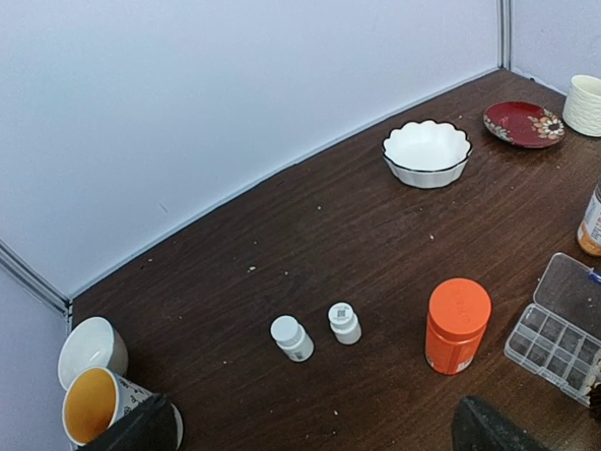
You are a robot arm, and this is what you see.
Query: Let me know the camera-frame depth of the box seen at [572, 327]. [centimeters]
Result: 27.3 cm
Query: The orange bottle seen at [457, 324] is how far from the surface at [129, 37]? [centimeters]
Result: 54.9 cm
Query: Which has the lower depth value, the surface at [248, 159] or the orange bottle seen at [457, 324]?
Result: The orange bottle seen at [457, 324]
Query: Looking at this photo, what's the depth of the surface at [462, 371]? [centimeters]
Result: 30.2 cm
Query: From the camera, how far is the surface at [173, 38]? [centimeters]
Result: 44.4 cm
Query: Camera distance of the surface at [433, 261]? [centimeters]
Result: 40.3 cm
